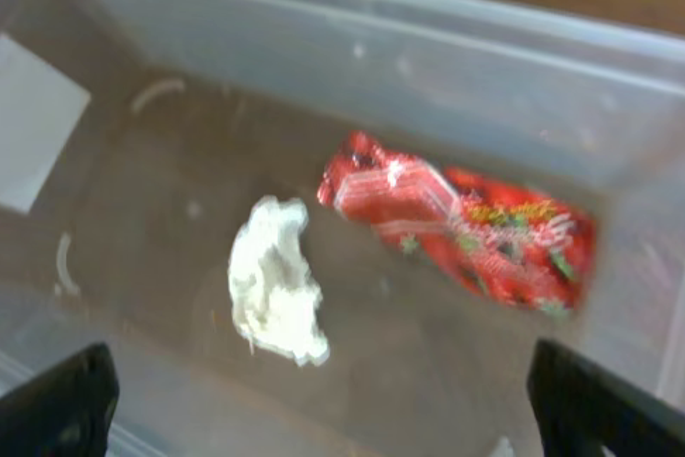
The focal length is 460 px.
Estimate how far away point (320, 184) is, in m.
0.26
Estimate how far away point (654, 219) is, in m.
0.17
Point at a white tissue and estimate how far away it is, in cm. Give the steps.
Position in the image: (274, 288)
Edge pixels: (262, 198), (283, 355)
Size in the image = √((283 − 262)² + (355 − 198)²) = 158 px
Actual size ≈ 7.9 cm
Distance from the camera = focal length × actual size / size in the image = 460 × 7.9 / 158 = 23.0 cm
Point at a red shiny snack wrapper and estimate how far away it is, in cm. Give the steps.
Position in the image: (505, 237)
Edge pixels: (323, 180), (590, 271)
Size in the image = √((590 − 323)² + (271 − 180)²) = 282 px
Actual size ≈ 13.6 cm
Distance from the camera = focal length × actual size / size in the image = 460 × 13.6 / 282 = 22.2 cm
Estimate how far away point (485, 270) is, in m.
0.21
